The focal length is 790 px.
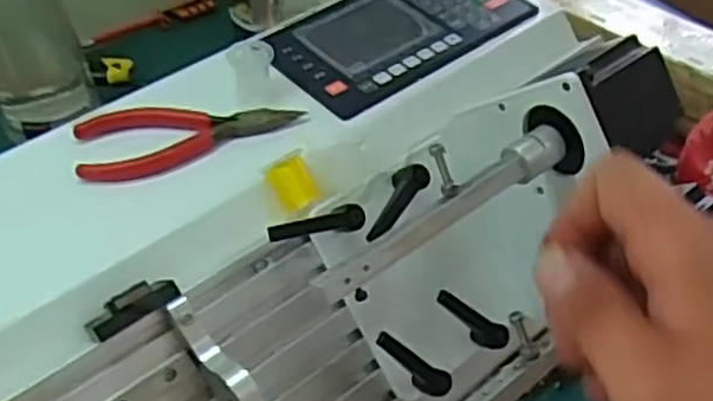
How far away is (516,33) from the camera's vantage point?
0.522 meters

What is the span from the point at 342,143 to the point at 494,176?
4.24 inches

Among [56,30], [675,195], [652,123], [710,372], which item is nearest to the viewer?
[710,372]

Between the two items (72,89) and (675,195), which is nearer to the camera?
(675,195)

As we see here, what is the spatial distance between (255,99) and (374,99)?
0.229ft

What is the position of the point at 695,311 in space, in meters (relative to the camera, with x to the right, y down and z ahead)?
(0.109, 0.036, 0.247)

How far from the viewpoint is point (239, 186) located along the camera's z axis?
1.427 ft

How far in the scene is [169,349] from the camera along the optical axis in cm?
38.4

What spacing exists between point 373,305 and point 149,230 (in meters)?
0.124

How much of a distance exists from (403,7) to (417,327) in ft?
0.738

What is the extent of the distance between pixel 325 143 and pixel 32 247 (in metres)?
0.160

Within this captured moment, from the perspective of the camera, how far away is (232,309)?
0.400 m

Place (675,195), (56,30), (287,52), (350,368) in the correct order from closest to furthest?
(675,195) < (350,368) < (287,52) < (56,30)

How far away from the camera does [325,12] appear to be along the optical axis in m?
0.544

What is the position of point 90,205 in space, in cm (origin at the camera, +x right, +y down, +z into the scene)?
(-14.0, 0.3, 42.9)

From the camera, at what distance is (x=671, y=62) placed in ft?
2.023

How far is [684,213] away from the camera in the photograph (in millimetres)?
264

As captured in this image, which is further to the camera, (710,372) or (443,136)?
(443,136)

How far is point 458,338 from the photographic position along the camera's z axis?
446mm

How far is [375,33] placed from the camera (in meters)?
0.523

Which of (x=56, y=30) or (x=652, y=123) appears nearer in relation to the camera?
(x=652, y=123)

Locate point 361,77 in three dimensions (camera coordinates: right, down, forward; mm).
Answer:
(3, -75, 489)

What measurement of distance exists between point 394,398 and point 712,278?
21.9 cm
